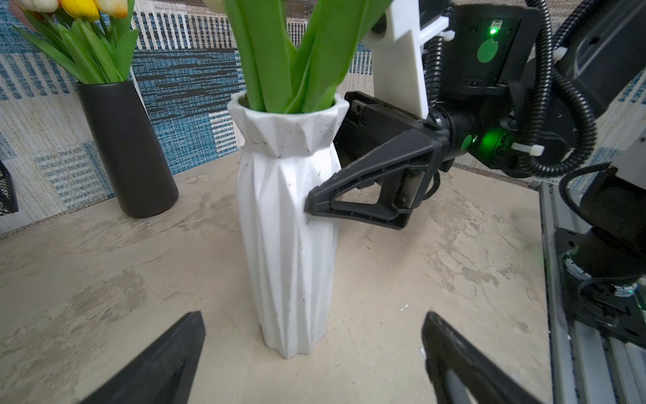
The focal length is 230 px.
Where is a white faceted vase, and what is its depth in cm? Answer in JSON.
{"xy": [290, 159], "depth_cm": 14.6}
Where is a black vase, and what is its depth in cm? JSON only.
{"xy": [140, 175], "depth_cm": 39.1}
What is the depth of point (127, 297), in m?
0.298
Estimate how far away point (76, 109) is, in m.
0.429
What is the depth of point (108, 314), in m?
0.280
